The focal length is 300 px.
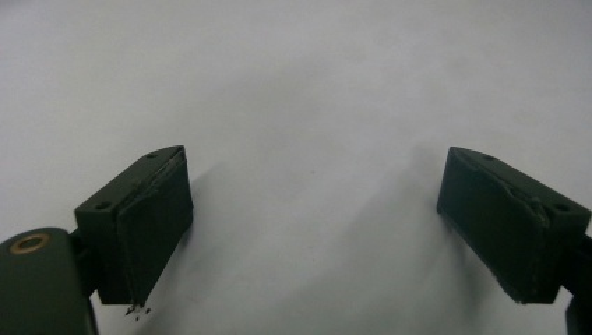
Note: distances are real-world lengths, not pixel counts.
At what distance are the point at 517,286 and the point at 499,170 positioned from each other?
0.082ft

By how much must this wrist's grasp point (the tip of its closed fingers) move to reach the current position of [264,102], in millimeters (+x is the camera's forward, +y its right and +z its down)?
(8, -22, -28)

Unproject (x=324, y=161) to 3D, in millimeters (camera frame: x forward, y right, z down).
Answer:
(109, 10, -2)

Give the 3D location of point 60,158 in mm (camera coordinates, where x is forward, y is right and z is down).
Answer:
(108, -84, -3)

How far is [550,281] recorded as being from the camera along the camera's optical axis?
5.8cm

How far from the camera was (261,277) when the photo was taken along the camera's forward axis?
0.093 metres

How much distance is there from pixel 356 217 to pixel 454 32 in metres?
0.100

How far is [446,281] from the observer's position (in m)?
0.093

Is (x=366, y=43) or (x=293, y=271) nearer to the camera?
(x=293, y=271)

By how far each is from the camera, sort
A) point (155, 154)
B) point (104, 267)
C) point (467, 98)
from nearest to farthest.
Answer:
point (104, 267) < point (155, 154) < point (467, 98)

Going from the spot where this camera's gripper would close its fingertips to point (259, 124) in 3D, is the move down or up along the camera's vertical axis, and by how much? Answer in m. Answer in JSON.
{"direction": "up", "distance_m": 0.018}

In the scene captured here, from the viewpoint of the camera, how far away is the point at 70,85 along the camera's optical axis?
0.121 meters

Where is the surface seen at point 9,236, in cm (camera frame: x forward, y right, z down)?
(8.9, -8.4, 2.0)

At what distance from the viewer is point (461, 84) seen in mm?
125

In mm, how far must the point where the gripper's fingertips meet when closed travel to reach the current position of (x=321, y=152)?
7

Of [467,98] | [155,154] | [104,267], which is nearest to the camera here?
[104,267]

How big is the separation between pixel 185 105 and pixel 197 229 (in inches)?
1.96

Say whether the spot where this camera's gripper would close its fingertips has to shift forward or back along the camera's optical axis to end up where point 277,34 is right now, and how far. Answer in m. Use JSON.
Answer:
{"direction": "forward", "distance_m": 0.023}

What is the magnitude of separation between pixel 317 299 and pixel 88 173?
0.089 meters

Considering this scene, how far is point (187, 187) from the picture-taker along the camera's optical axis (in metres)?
0.089

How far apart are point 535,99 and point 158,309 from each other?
158 millimetres

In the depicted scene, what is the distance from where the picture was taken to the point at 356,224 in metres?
0.100

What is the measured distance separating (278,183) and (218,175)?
0.021m

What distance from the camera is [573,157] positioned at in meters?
0.111

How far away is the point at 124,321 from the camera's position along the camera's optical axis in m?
0.082

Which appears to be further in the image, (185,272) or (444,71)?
(444,71)
